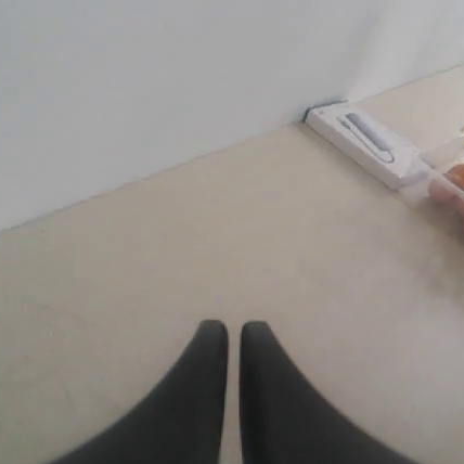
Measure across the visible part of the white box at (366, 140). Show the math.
Real span ≈ 18.6 cm
Edges: (321, 106), (416, 178)
Span in the image = √((416 - 321)² + (178 - 106)²) = 119 px
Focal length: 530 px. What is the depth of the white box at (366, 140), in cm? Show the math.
Distance = focal length × real span / span in the image = 530 × 18.6 / 119 = 82.8 cm
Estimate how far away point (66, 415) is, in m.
0.400
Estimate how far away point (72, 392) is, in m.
0.413
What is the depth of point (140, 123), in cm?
54.6
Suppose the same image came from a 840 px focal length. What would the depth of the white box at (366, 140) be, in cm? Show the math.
Distance = focal length × real span / span in the image = 840 × 18.6 / 119 = 131.3 cm
